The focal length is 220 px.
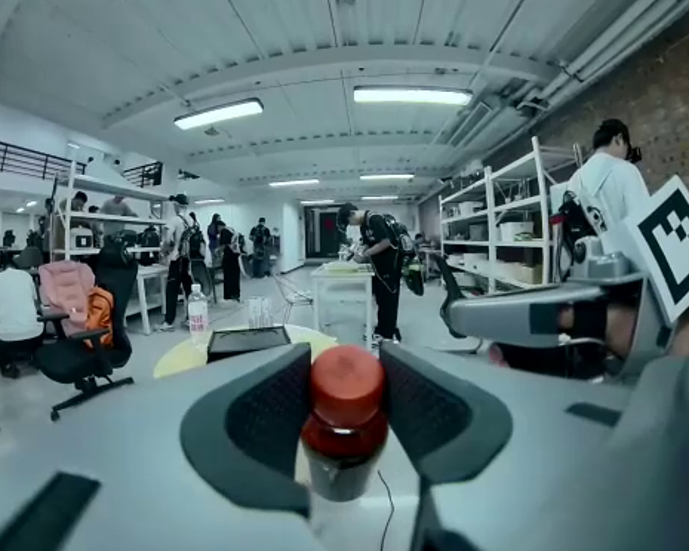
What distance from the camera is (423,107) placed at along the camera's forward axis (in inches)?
96.19

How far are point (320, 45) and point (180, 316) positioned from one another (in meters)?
3.734

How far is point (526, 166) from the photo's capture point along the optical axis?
1.849m

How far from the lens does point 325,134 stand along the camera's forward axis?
328.1cm

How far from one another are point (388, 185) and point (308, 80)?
3.188 metres

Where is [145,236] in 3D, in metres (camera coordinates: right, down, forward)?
(-3.049, -0.483, 2.740)

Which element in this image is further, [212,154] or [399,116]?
[212,154]

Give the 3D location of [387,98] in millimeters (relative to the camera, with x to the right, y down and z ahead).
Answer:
(440, -1765, 1791)

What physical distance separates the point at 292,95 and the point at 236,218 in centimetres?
358.3

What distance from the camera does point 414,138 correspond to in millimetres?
3269

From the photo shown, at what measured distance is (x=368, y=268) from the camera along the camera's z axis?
221.8 centimetres

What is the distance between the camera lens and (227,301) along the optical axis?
3874 mm

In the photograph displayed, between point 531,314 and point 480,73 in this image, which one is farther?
point 480,73

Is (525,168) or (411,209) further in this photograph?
(411,209)

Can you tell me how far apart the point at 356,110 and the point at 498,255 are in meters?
3.140

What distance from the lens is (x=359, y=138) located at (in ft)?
10.994

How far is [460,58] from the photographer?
52.49 inches
